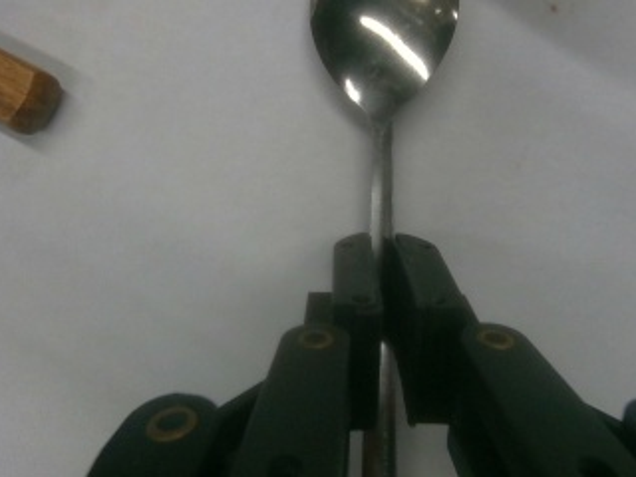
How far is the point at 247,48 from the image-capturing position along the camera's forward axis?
0.12m

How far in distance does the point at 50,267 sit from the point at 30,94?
0.141 ft

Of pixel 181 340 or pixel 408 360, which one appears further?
pixel 181 340

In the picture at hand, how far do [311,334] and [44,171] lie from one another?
0.09 m

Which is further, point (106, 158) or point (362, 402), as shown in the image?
point (106, 158)

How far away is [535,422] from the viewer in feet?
0.16

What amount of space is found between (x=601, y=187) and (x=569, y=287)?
2.8 cm

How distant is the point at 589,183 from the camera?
0.11m

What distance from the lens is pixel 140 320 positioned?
0.378 ft

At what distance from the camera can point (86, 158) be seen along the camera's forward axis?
0.381ft

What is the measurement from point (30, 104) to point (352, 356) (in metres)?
0.10

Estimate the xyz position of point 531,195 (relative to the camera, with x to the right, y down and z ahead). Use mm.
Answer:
(57, -11, 112)

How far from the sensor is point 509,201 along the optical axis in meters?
0.11

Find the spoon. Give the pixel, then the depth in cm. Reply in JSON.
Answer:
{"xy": [380, 60], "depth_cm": 8.8}

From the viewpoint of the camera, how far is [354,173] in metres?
0.11

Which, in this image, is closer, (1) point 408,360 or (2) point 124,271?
(1) point 408,360

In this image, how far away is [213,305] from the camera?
0.12 m

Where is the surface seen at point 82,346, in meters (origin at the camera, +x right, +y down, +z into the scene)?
(-0.061, 0.028, 0.116)
